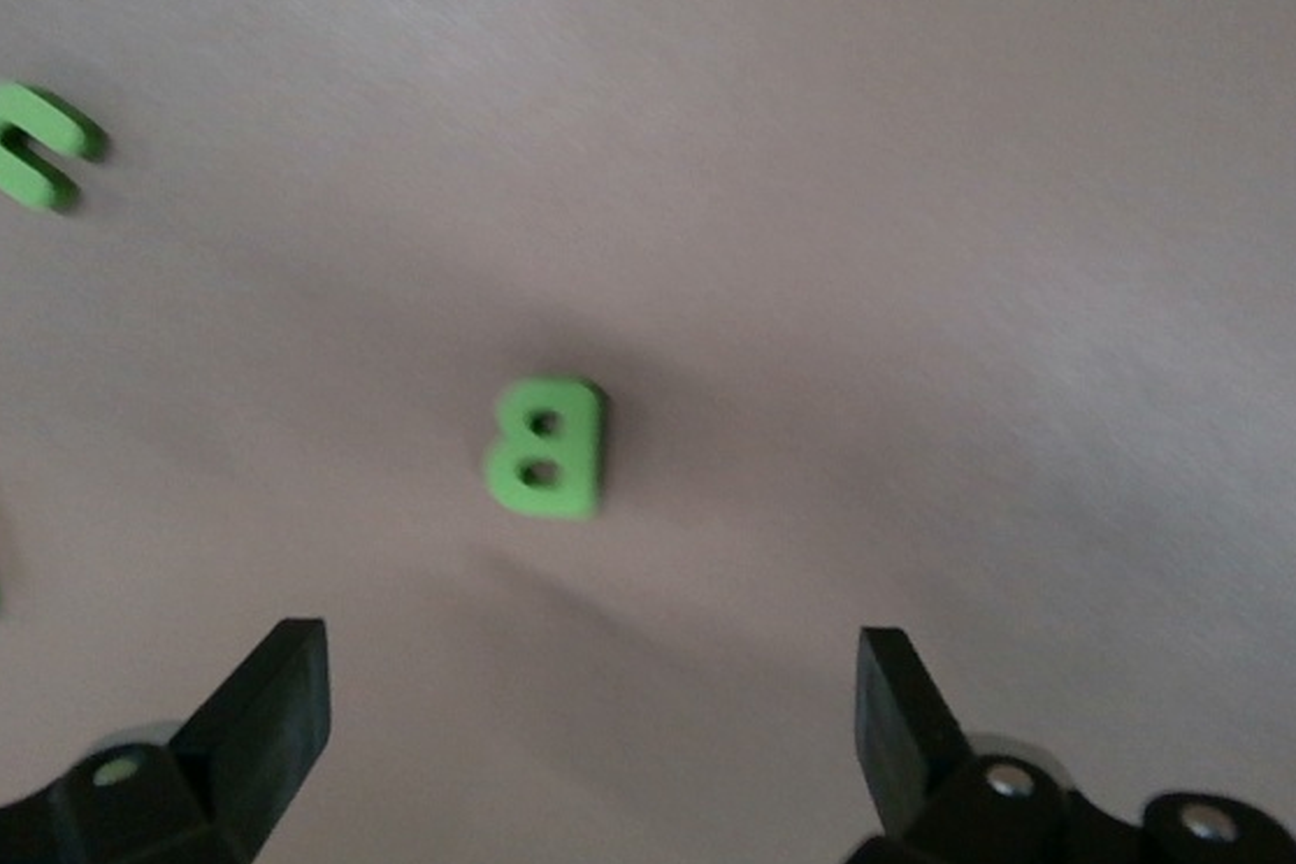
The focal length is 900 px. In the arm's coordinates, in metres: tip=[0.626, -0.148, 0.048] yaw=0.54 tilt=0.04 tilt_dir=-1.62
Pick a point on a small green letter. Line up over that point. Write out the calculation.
Small green letter: pixel (546, 451)
Going straight down, the gripper lands at: (612, 560)
Gap right in the picture ≈ -0.013 m
Gap up in the picture ≈ 0.029 m
Picture right, in the arm's axes = (cos(yaw), sin(yaw)) = (cos(0.54), sin(0.54)) = (0.858, 0.514)
Picture up, in the arm's axes = (-sin(yaw), cos(yaw)) = (-0.514, 0.858)
Move = gap right * picture right + gap up * picture up = -0.013 * (0.858, 0.514) + 0.029 * (-0.514, 0.858) = (-0.026, 0.018) m
New position = tip + move = (0.626, -0.148) + (-0.026, 0.018) = (0.600, -0.130) m
Length of the move = sqrt((-0.026)^2 + 0.018^2) = 0.032 m
Lined up before moving (within 0.02 m)? 0.032 >= 0.02, so no
